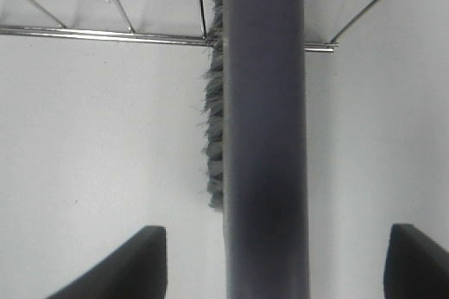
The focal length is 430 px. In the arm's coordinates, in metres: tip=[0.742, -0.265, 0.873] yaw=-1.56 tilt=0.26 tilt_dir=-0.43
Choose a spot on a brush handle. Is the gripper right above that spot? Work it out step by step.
Brush handle: at (264, 184)
Going straight down, the gripper lands at: (266, 226)
Error right in the image ≈ -0.001 m
Error up in the image ≈ 0.014 m
Image right, in the arm's axes = (cos(yaw), sin(yaw)) = (cos(-1.56), sin(-1.56)) = (0.011, -1.000)
Image up, in the arm's axes = (-sin(yaw), cos(yaw)) = (1.000, 0.011)
Move = error right · image right + error up · image up = -0.001 · (0.011, -1.000) + 0.014 · (1.000, 0.011) = (0.014, 0.001) m
Target = tip + move = (0.742, -0.265) + (0.014, 0.001) = (0.756, -0.264) m
Length of the move = √(0.014² + 0.001²) = 0.014 m
Lined up (within 0.02 m)? 0.014 < 0.02, so yes
